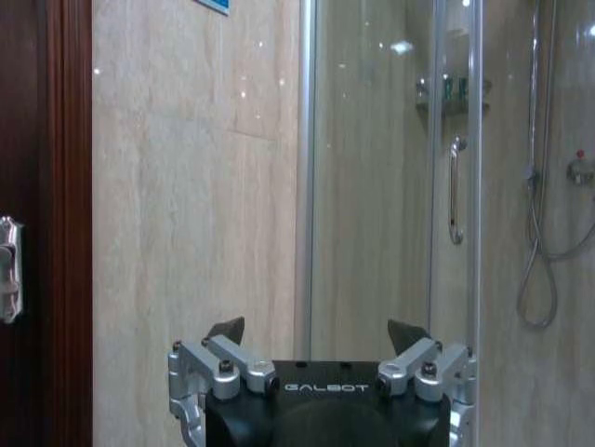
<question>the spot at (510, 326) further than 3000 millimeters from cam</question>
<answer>no</answer>
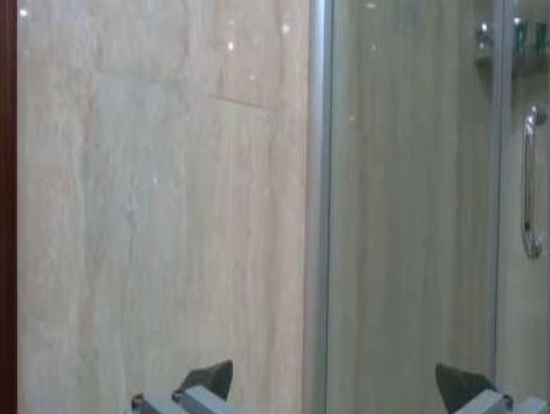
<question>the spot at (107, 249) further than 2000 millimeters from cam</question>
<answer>no</answer>
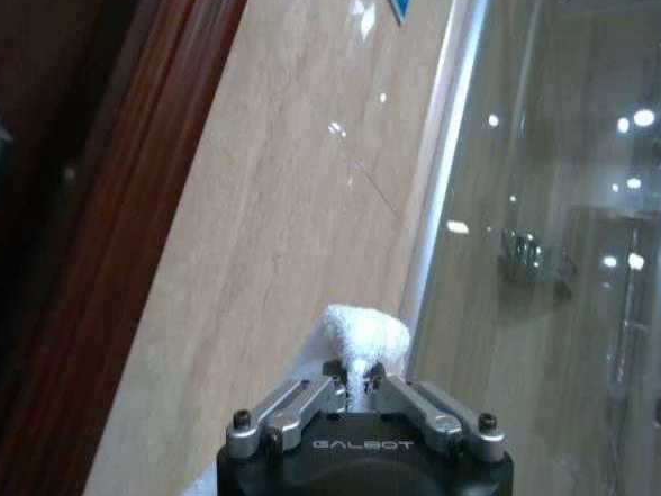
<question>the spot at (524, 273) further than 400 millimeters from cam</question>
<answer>yes</answer>
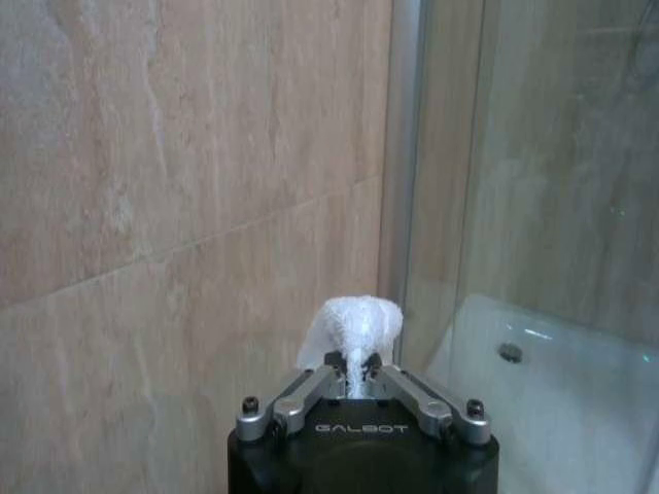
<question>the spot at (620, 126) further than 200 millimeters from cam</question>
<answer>yes</answer>
